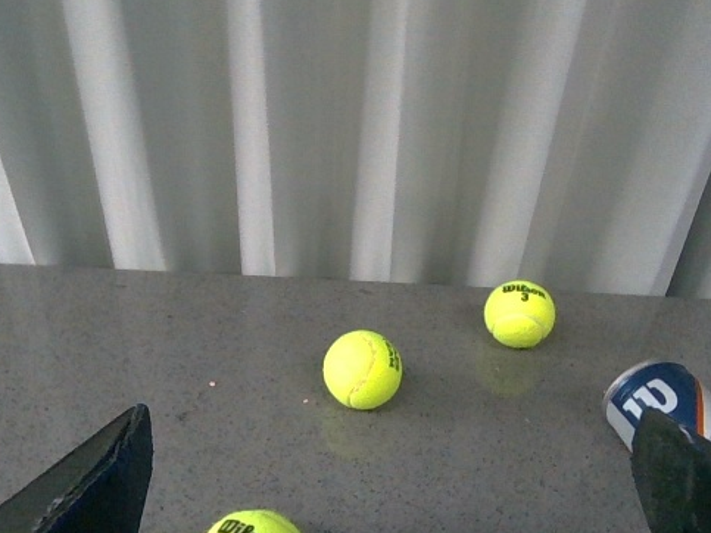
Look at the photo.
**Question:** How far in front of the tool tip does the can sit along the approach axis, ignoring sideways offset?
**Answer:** ~0.258 m

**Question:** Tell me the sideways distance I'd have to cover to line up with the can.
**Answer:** 0.229 m right

